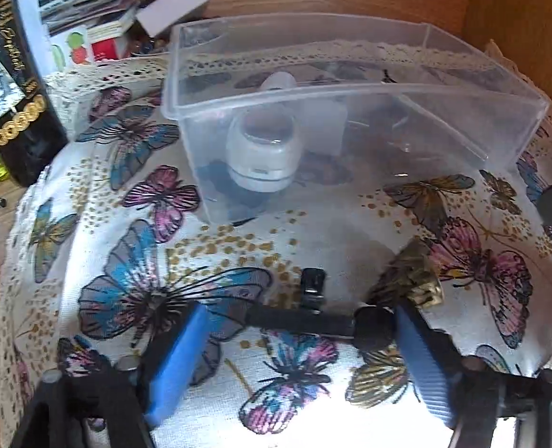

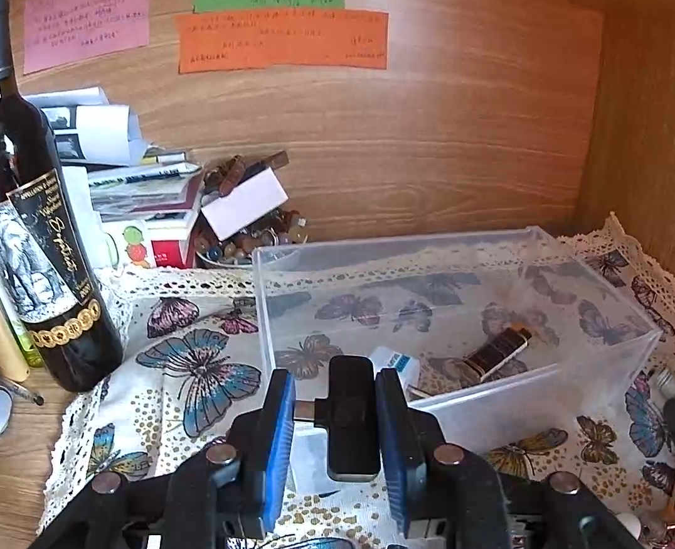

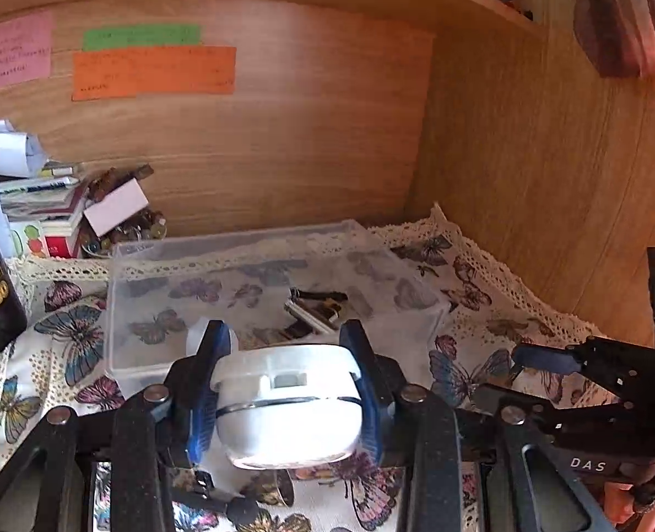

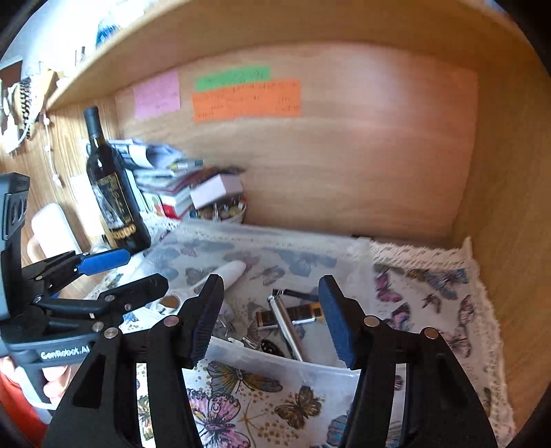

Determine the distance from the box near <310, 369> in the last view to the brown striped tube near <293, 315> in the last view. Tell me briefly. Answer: About 10.1 centimetres.
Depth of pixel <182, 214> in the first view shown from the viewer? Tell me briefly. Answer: It's roughly 15.6 centimetres from the lens.
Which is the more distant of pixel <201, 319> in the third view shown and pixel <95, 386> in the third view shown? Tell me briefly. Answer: I'd go with pixel <201, 319> in the third view shown.
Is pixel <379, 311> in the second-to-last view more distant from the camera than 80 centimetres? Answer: No
